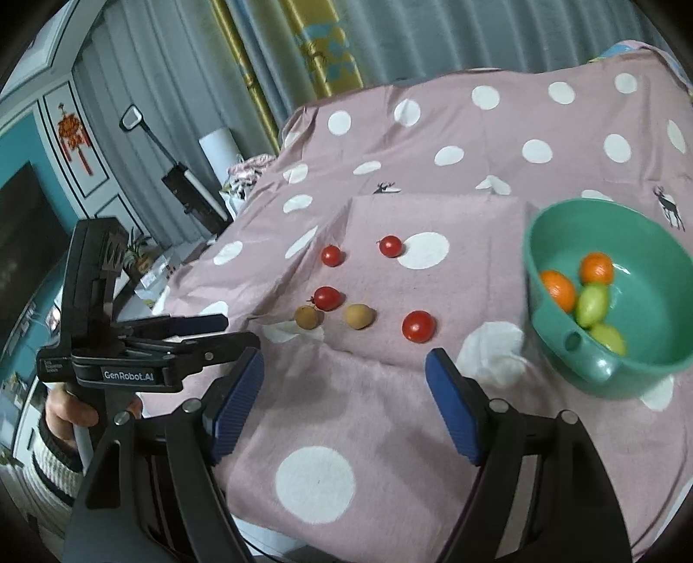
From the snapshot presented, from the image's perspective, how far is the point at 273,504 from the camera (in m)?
0.15

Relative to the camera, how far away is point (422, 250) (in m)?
0.33

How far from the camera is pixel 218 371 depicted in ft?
0.86

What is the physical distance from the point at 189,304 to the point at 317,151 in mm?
520

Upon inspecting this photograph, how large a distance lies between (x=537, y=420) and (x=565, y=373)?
125mm

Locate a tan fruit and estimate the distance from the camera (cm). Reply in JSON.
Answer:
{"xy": [309, 317], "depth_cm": 28.5}

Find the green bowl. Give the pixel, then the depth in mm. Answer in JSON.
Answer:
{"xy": [563, 347], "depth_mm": 113}

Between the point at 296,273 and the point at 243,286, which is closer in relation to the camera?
the point at 296,273

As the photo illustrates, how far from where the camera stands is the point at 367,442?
0.17 meters

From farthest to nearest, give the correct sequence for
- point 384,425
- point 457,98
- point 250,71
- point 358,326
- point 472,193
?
point 250,71 → point 457,98 → point 472,193 → point 358,326 → point 384,425

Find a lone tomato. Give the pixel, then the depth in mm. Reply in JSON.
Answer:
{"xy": [418, 326], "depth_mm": 225}

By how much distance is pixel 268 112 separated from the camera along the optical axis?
1.00m

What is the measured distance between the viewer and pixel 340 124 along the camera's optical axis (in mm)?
626

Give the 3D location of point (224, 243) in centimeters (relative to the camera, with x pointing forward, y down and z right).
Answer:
(54.3, -8.9, -27.7)

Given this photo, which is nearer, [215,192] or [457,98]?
[457,98]

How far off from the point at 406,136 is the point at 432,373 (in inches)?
24.38

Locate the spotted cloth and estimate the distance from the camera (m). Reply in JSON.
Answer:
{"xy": [433, 130], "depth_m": 0.529}

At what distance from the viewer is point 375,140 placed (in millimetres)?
603

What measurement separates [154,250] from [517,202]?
2590 mm

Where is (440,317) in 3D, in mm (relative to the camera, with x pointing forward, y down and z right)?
(242, 33, 88)

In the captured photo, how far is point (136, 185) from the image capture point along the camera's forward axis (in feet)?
5.18
